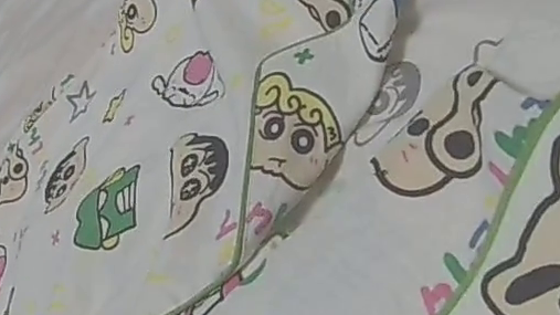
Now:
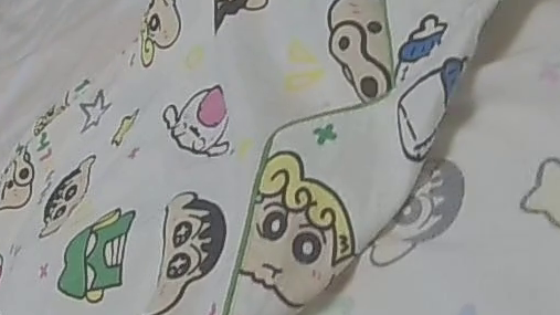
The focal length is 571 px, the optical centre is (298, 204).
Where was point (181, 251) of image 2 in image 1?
[191, 178]
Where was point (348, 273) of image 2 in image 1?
[338, 157]
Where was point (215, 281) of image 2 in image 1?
[226, 193]
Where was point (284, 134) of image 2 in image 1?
[269, 62]
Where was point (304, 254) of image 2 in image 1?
[301, 146]
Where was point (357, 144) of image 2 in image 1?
[330, 60]
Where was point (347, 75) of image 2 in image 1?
[313, 14]
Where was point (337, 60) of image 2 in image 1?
[303, 4]
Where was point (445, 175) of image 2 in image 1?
[404, 71]
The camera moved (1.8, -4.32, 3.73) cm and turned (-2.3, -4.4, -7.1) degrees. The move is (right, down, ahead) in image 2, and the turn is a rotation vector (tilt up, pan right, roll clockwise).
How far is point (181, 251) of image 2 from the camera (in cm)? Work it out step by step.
Match in image 1: (191, 178)
Lens distortion: small
Corrected for the turn = (191, 178) rotated by (2.3, 4.4, 7.1) degrees = (241, 145)
Disparity in y = 145 - 251 = -106 px
Pixels from centre = 145 - 204 = -59 px
Depth = (focal length * move down - pixels from centre * move ahead) / disparity = (571 * (-4.32) - (-59) * 3.73) / (-106) = (-2466.72 - (-220.07)) / (-106) = -2246.65 / (-106) = 21.2 cm
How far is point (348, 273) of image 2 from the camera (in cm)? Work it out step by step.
Match in image 1: (338, 157)
Lens distortion: small
Corrected for the turn = (338, 157) rotated by (2.3, 4.4, 7.1) degrees = (390, 141)
Disparity in y = 141 - 273 = -132 px
Pixels from centre = 141 - 204 = -63 px
Depth = (focal length * move down - pixels from centre * move ahead) / disparity = (571 * (-4.32) - (-63) * 3.73) / (-132) = (-2466.72 - (-234.99)) / (-132) = -2231.73 / (-132) = 16.9 cm
